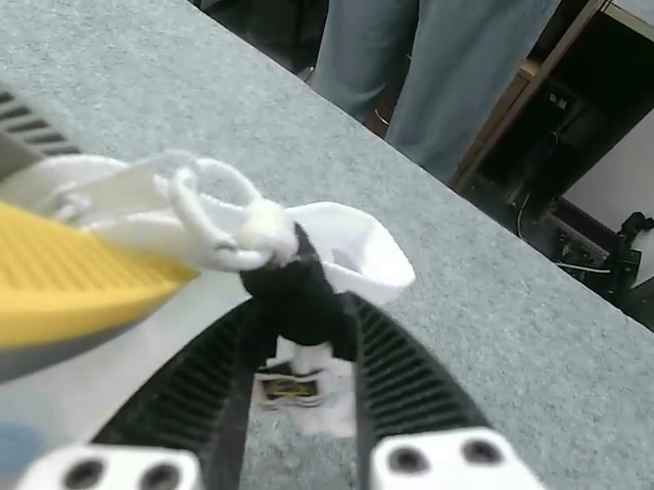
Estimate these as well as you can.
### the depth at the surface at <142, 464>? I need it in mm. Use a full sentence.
The z-distance from the camera to the surface at <142, 464> is 72 mm.

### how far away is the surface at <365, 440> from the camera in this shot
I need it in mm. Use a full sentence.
The camera sees the surface at <365, 440> at a depth of 86 mm.

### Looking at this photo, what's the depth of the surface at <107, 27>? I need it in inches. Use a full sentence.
Looking through the camera, the surface at <107, 27> is about 17.9 in away.

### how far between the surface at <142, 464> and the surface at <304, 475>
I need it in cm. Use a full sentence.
Between the surface at <142, 464> and the surface at <304, 475>, the distance is 22.5 cm.

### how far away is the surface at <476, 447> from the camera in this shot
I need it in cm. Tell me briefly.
The surface at <476, 447> is at a depth of 7.9 cm.

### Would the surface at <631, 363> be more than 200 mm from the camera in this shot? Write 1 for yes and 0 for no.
1

